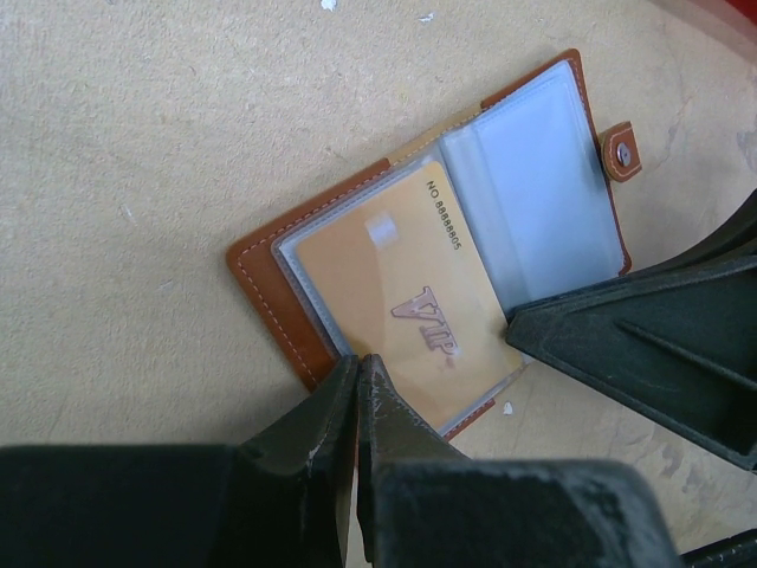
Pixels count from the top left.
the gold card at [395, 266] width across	5.5 centimetres
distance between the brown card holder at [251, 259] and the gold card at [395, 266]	4.5 centimetres
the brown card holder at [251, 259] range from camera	13.3 centimetres
